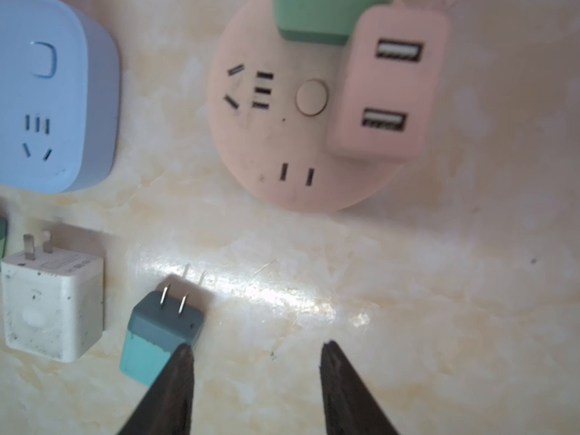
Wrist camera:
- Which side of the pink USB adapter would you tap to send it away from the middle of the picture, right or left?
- left
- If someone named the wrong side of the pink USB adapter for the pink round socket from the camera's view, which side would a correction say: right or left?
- left
